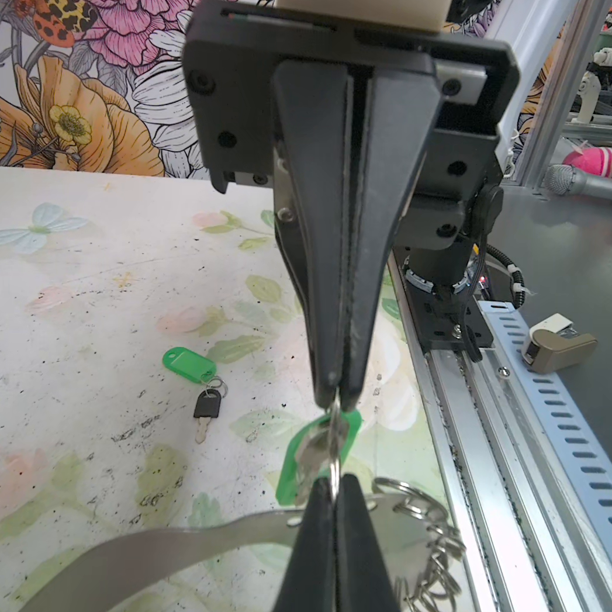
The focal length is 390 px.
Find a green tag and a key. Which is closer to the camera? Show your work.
Green tag: at (185, 361), depth ≈ 32.9 cm
Key: at (208, 403), depth ≈ 29.9 cm
Depths: 29.9 < 32.9
Closer to the camera: key
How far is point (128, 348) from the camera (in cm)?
34.0
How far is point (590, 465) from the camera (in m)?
0.288
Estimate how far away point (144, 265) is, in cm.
43.5
